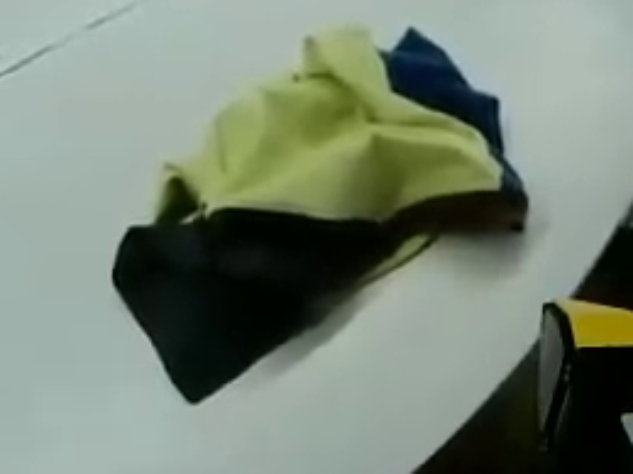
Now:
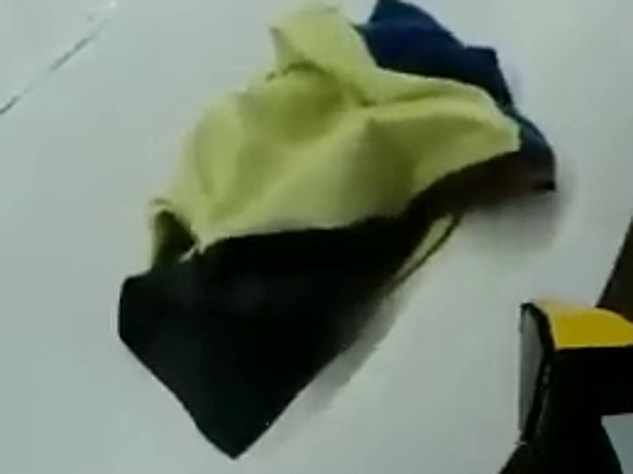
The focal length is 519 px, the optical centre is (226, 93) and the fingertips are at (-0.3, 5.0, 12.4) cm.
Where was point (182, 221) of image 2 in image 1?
[190, 188]
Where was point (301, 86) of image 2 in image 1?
[323, 94]
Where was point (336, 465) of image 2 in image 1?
[284, 427]
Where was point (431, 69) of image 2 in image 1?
[438, 103]
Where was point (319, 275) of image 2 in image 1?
[304, 257]
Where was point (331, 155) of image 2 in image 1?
[335, 158]
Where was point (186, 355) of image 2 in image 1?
[177, 306]
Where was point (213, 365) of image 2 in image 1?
[205, 317]
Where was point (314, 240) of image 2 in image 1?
[305, 226]
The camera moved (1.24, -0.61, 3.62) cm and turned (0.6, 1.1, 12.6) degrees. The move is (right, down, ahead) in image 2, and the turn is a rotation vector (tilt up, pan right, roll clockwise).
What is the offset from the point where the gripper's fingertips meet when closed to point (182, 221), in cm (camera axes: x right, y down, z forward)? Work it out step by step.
Match in image 1: (190, 188)
Lens distortion: too large to triangulate
Estimated depth ≈ 31.3 cm
Right of the camera ≈ -2.8 cm
Down from the camera ≈ 7.9 cm
Offset = (right, down, depth) − fingertips = (-2.8, 7.9, 31.3) − (-0.3, 5.0, 12.4) = (-2.5, 2.9, 18.9) cm
If I closed now, would that point be between the fingertips? no
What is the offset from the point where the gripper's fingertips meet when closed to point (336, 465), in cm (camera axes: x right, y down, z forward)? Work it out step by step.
Match in image 1: (284, 427)
Lens distortion: too large to triangulate
Estimated depth ≈ 19.6 cm
Right of the camera ≈ 5.2 cm
Down from the camera ≈ 17.8 cm
Offset = (right, down, depth) − fingertips = (5.2, 17.8, 19.6) − (-0.3, 5.0, 12.4) = (5.5, 12.8, 7.2) cm
If I closed now, would that point be between the fingertips? no
